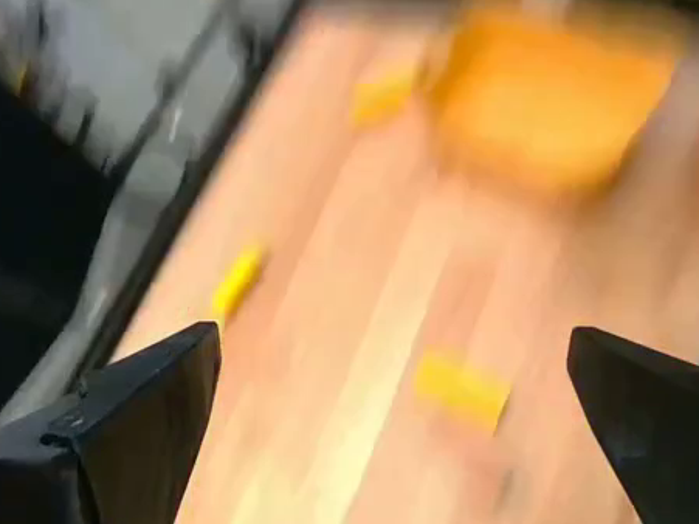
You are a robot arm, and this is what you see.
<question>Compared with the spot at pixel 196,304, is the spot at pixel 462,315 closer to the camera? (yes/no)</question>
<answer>yes</answer>
